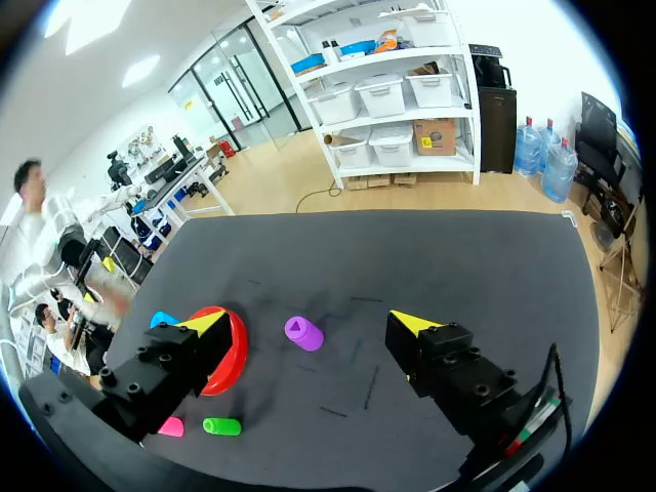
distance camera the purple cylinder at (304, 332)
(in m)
Approx. 0.237 m
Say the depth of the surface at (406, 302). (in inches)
Approx. 10.4 in
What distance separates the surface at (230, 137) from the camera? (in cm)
Approx. 422.5 cm
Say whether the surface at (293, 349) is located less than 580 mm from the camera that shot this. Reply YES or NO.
YES
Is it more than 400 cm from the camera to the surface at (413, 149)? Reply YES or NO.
NO
